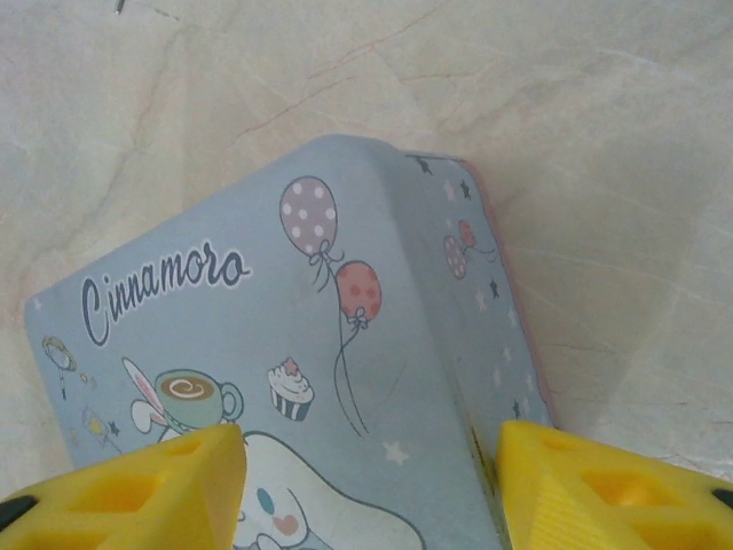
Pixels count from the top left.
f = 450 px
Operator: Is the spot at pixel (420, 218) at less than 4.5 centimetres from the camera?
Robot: no
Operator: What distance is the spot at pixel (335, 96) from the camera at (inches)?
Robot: 6.9 inches
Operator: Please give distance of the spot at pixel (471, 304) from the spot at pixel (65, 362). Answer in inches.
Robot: 6.0 inches
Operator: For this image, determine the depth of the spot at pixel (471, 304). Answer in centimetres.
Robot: 11.3 centimetres
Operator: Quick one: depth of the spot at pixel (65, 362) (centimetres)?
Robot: 16.9 centimetres
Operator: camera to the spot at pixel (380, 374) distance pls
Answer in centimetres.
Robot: 9.9 centimetres
